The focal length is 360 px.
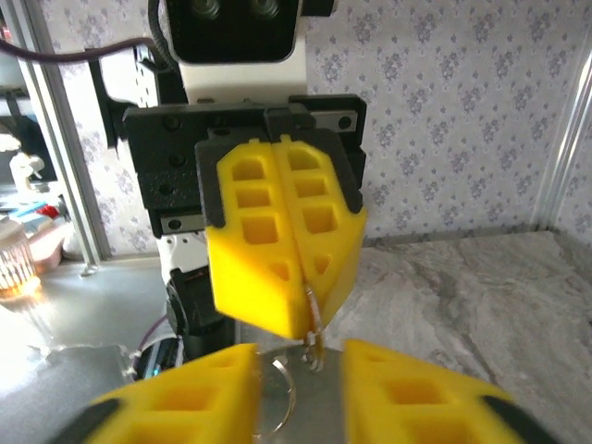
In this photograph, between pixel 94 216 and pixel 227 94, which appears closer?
pixel 227 94

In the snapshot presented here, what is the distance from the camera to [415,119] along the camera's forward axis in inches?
28.65

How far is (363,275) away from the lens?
26.83 inches

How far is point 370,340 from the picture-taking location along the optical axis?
53.1cm

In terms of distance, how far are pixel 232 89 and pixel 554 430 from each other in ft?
1.624

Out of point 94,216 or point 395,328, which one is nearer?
point 395,328

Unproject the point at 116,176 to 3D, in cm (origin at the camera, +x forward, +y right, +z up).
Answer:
(70.0, -35.3, 9.0)

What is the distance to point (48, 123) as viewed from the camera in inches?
24.47

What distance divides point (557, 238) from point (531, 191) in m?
0.121

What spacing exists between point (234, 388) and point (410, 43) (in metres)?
0.733

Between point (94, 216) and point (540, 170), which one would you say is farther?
point (540, 170)

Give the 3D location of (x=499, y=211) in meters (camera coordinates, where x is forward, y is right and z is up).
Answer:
(0.857, 0.484, 0.026)

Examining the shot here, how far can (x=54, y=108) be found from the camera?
2.012ft

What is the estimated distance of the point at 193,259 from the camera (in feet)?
1.427

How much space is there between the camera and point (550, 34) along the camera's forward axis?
0.691m

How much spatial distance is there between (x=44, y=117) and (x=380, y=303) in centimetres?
65.6

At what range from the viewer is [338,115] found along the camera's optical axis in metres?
0.164
